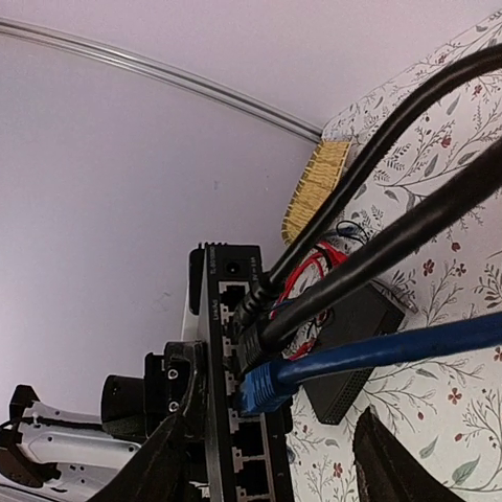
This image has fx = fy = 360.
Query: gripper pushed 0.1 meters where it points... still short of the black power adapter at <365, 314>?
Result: yes
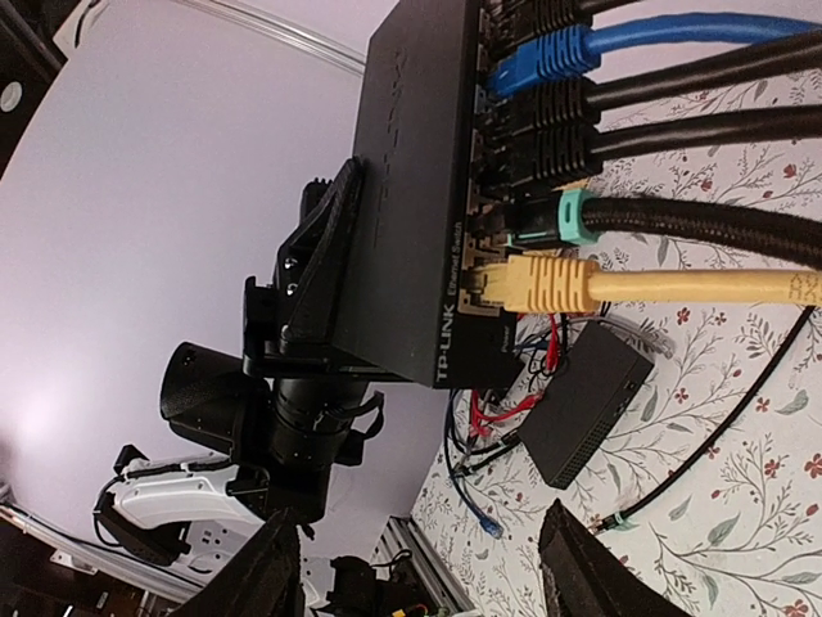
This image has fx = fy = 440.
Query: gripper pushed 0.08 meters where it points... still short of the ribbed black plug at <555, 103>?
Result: no
